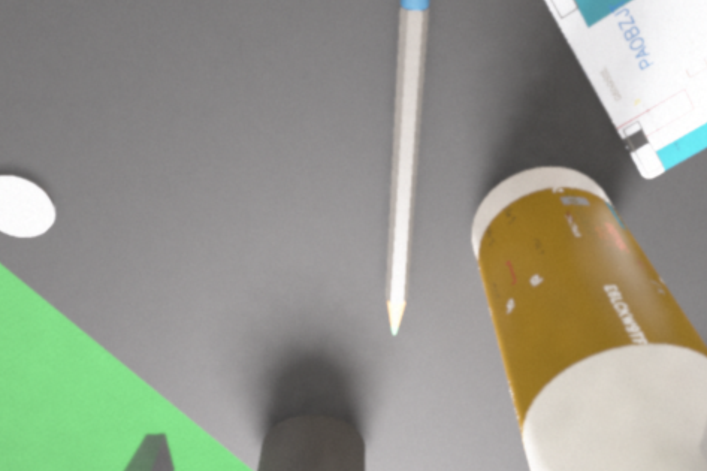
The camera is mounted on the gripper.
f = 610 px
How much should the hand move in the plane at right angles to the fingers to point right at the pencil at 407,127? In metres, please. Use a full sentence. For a straight-on approach to the pencil at 407,127, shift the end effector 0.002 m to the left and 0.020 m up.
Is the card at 665,35 found on the right side of the jaws from the camera's view? Yes or no? Yes
Compute the left/right, up/down and forward/back components of the move to point 447,108, in the hand frame. In metres, please. Use a full sentence. In the tool frame, point 447,108 is offset from the fingertips by 0.012 m to the right, 0.024 m up and 0.118 m forward.
How far does the coin at 17,205 sit from the gripper fingertips? In metres, please. Use a full sentence. Measured at the fingertips, my distance to the coin at 17,205 is 0.183 m.
Depth estimate for the pencil at 407,127, please. In metres, please. Use a full sentence. The camera is separated from the pencil at 407,127 by 0.208 m.
